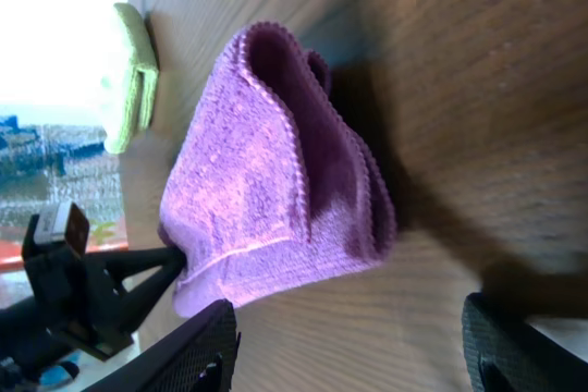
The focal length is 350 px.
Carrying the purple cloth near 257,161 to the lime-green cloth near 130,80 means a horizontal move to the left in the frame.
Toward the purple cloth near 257,161, the lime-green cloth near 130,80 must move in the image in this vertical direction: down.
Distance to the camera of the lime-green cloth near 130,80, compared with the purple cloth near 257,161: farther.
